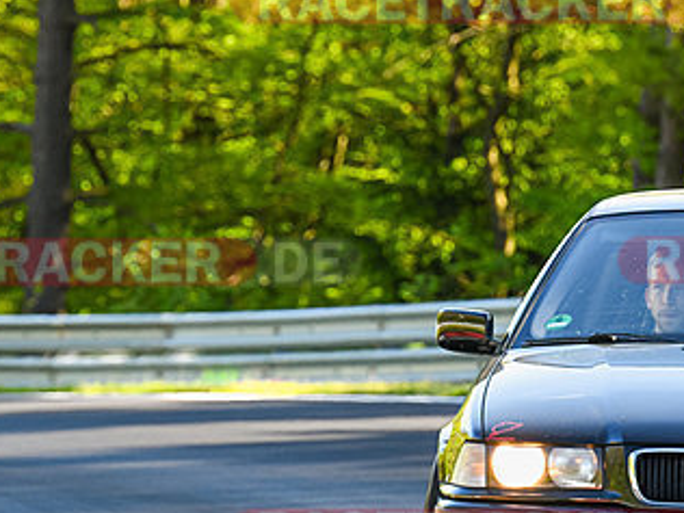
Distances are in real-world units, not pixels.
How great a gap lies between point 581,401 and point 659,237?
8.54 feet

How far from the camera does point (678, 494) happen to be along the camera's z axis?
57.7 ft

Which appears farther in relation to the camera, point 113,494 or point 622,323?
point 113,494

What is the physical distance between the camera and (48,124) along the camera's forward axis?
76.3 m

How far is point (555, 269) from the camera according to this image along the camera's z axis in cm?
2069

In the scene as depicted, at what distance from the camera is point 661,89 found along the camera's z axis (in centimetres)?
7145

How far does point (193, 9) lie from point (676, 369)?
61.6 m

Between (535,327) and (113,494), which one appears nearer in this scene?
(535,327)

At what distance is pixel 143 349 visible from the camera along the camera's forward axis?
57.8 meters

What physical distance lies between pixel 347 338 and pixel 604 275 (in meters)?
33.8

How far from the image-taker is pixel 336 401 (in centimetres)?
4879

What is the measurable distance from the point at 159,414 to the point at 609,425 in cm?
2864

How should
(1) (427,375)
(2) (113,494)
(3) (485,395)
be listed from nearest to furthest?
1. (3) (485,395)
2. (2) (113,494)
3. (1) (427,375)

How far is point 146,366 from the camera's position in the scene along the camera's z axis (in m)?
57.3

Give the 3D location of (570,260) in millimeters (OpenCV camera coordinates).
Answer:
(785, 15, 20706)

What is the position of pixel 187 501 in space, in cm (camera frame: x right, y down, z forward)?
(-82, 130, 3209)

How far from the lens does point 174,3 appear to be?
8013 cm

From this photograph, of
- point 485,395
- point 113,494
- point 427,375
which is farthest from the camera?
point 427,375

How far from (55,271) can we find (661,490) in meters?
60.6

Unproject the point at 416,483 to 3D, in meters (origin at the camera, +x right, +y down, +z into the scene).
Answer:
(0.42, 1.27, 33.58)

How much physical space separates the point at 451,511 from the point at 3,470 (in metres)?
18.2

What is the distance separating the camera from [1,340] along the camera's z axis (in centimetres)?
5917
